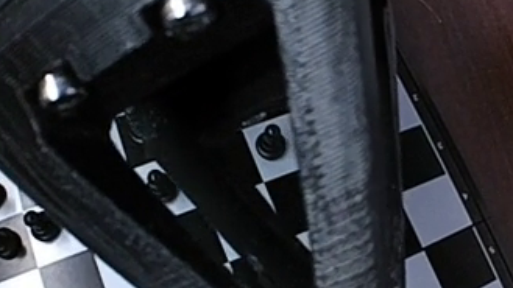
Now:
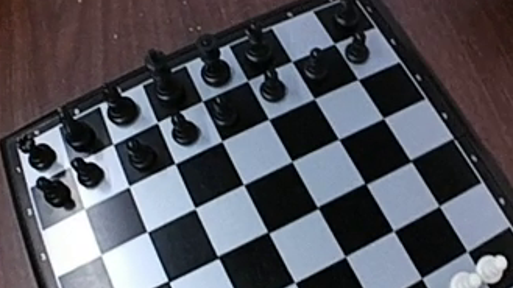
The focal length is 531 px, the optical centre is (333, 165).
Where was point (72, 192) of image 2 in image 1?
[24, 243]
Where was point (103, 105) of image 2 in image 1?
hidden
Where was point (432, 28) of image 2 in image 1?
[457, 81]
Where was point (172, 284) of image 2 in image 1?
out of view
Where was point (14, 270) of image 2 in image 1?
out of view
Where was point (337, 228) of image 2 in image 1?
out of view
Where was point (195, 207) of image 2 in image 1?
hidden
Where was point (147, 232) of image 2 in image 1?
out of view
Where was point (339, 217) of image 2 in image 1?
out of view
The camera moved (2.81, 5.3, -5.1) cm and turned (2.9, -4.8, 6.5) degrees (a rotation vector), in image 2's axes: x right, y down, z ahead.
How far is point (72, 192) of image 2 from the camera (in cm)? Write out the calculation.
Match in image 1: (24, 243)
Lens distortion: too large to triangulate
Estimated depth ≈ 29.9 cm
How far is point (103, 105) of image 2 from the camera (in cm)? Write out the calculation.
Match in image 1: hidden, so can't triangulate
Estimated depth ≈ 32.3 cm
